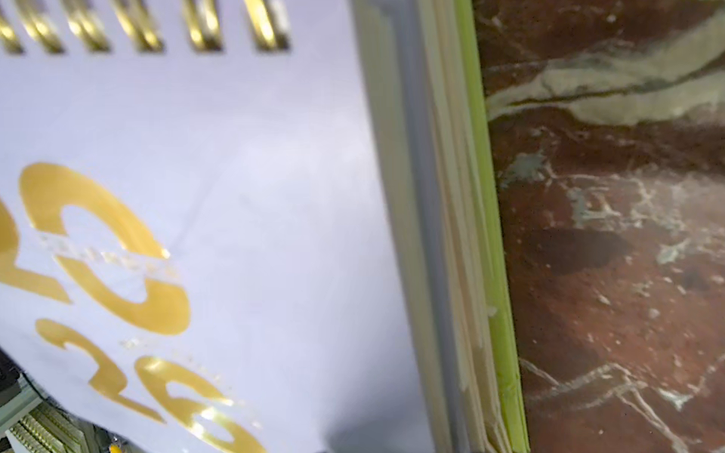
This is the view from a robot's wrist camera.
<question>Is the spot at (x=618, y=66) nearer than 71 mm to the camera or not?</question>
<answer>No</answer>
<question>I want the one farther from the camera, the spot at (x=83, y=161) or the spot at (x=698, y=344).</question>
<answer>The spot at (x=698, y=344)</answer>
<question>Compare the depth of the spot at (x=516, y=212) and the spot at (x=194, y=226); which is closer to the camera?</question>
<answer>The spot at (x=194, y=226)</answer>
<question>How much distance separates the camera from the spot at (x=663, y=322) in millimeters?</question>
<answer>132 mm</answer>
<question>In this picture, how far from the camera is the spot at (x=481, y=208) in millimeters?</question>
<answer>142 mm</answer>
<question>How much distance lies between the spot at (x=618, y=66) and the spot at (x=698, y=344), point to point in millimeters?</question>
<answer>74 mm</answer>
